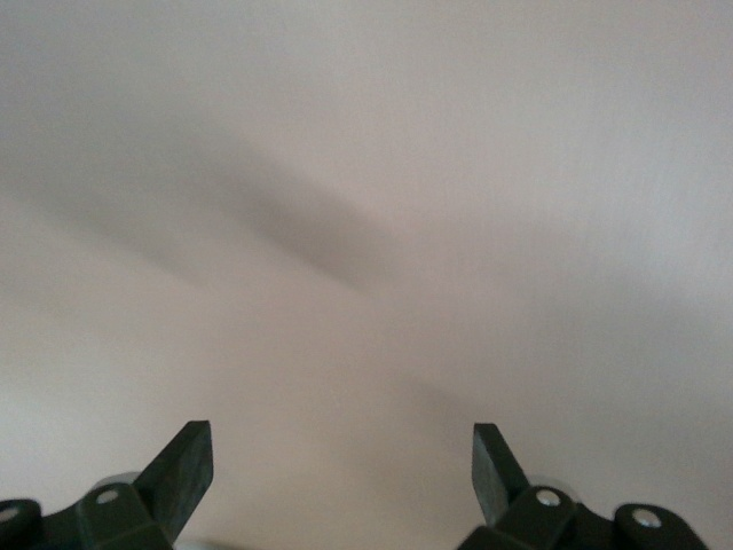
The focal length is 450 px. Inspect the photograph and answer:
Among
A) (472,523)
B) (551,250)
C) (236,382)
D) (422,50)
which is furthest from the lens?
(472,523)

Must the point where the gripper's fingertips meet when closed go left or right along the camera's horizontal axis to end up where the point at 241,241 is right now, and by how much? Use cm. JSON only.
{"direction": "left", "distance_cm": 6.6}

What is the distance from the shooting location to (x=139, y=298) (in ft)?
0.932

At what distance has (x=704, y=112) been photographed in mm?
217

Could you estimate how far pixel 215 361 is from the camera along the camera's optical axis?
29.6cm

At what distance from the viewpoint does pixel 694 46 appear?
207 mm

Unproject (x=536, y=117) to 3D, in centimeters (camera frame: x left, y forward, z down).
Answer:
(-8.5, 22.4, -8.3)

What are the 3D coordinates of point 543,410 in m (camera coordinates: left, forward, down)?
(-0.113, 0.288, 0.085)

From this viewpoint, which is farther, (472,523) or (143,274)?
(472,523)

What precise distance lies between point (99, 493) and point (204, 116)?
19.5cm

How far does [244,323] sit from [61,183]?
0.135 m

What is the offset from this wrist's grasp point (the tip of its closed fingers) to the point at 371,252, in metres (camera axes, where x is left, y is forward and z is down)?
(-0.011, 0.094, -0.078)

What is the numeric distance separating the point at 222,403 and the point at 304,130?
0.636ft

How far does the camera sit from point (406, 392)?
0.959 feet

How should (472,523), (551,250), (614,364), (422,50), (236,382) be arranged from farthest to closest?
(472,523) > (236,382) > (614,364) > (551,250) > (422,50)

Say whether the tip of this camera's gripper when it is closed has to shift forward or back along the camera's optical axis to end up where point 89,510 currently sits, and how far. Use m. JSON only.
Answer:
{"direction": "back", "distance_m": 0.065}

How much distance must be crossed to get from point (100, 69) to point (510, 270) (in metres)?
0.250

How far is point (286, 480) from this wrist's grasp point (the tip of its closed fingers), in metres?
0.195

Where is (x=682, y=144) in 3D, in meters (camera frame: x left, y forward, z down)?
(-0.158, 0.223, -0.068)

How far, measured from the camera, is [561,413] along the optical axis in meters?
0.287

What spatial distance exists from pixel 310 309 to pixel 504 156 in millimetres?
143

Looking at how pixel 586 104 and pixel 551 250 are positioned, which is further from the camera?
pixel 551 250

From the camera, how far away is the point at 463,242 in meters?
0.252

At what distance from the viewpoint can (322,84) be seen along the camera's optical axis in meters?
0.228

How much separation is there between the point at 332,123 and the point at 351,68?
0.028 metres

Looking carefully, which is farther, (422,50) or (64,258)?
(64,258)

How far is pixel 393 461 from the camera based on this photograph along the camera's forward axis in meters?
0.315
